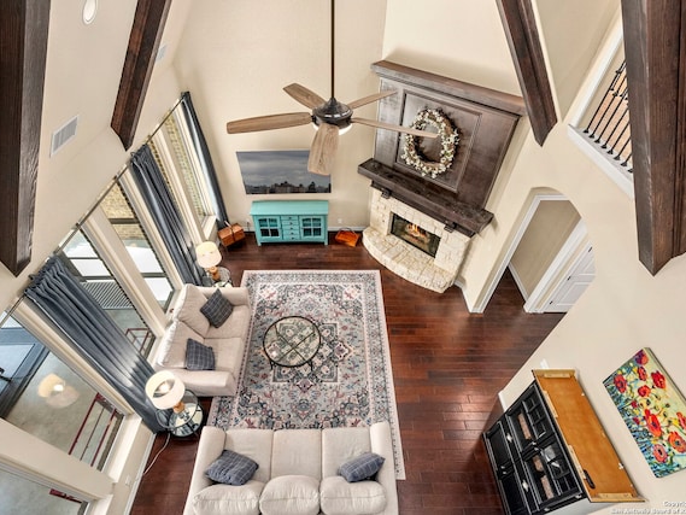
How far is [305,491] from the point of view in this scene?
10.3ft

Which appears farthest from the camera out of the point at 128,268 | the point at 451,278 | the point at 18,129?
the point at 451,278

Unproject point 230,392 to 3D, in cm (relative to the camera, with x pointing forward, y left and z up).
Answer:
(451, 150, -180)

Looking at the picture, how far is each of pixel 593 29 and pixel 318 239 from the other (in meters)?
4.97

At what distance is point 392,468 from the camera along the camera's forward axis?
3.51m

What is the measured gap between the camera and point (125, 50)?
312 centimetres

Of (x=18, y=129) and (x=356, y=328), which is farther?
(x=356, y=328)

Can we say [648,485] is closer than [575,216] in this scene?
Yes

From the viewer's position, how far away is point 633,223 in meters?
2.81

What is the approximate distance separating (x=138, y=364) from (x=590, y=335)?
15.5 ft

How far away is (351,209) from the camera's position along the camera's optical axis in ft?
23.1

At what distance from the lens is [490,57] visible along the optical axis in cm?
411

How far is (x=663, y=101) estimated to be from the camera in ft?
6.59

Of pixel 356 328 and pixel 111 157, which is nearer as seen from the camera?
pixel 111 157

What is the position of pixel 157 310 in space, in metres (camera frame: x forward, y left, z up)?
(4.73, 2.63, -0.75)

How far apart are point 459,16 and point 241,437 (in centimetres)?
546

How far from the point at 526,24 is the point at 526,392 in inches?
143

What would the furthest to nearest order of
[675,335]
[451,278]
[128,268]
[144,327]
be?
1. [451,278]
2. [144,327]
3. [128,268]
4. [675,335]

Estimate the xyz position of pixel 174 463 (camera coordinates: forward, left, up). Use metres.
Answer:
(4.12, 2.08, -2.53)

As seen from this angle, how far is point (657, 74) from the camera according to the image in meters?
1.95

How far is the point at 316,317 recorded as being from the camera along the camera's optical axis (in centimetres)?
572

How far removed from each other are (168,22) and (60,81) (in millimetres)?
1971

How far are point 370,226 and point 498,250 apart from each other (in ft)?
8.88
